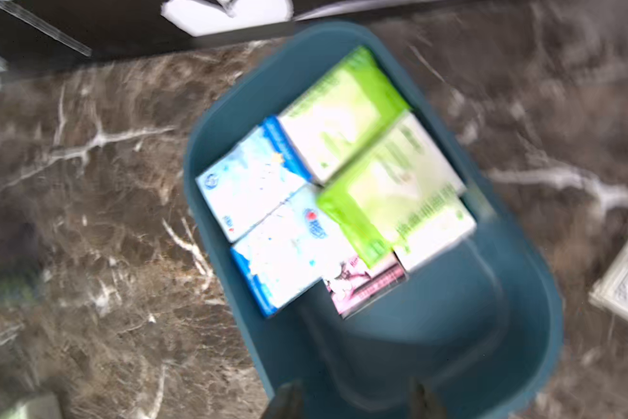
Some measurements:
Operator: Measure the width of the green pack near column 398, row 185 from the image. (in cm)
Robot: About 7.2 centimetres.
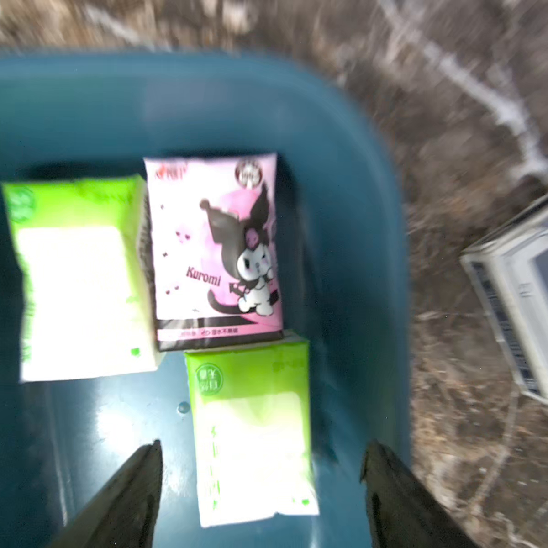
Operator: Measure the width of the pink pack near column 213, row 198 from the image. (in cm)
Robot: About 4.8 centimetres.
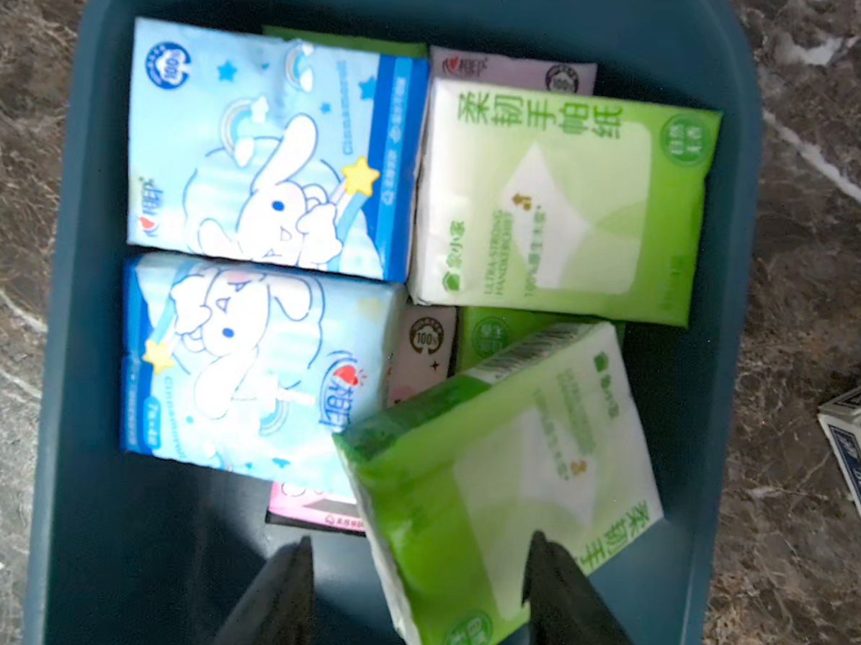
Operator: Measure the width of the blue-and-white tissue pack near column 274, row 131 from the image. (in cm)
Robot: About 7.1 centimetres.
